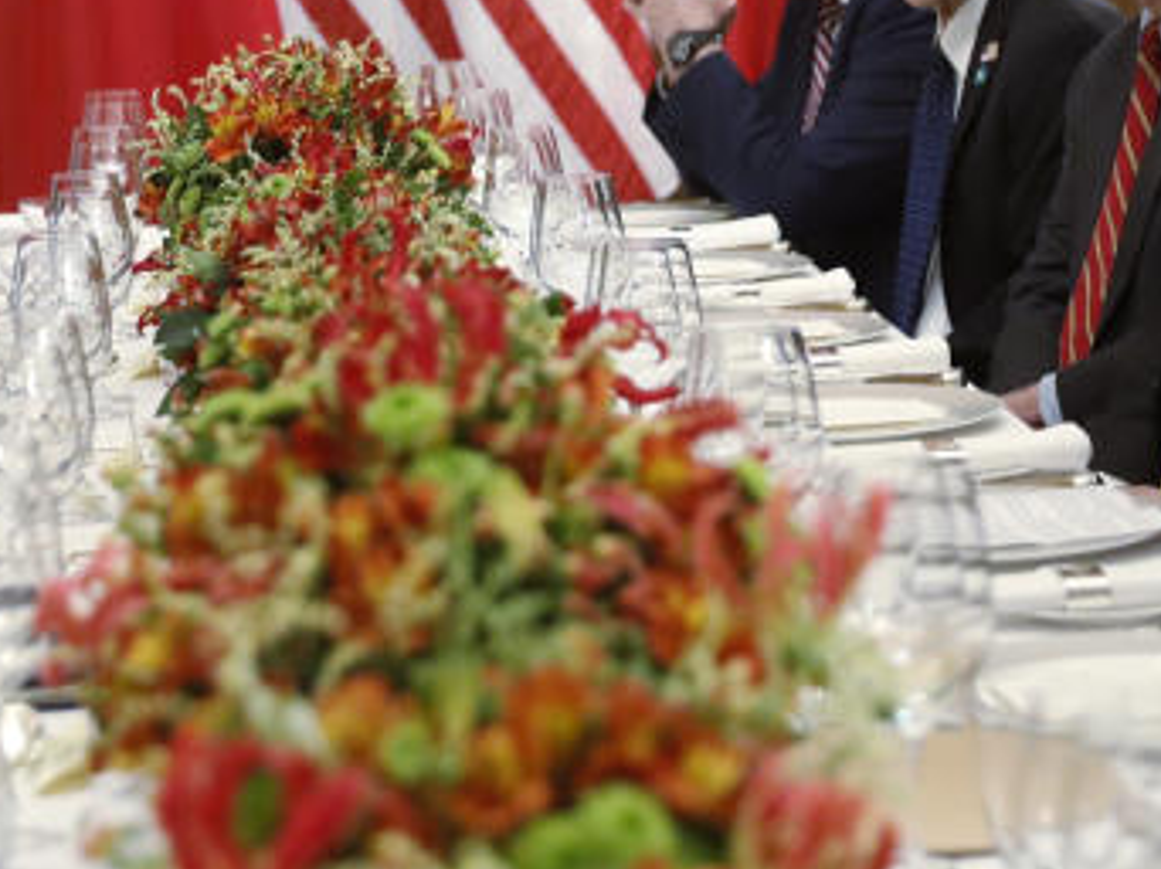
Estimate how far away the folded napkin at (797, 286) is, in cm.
462.5
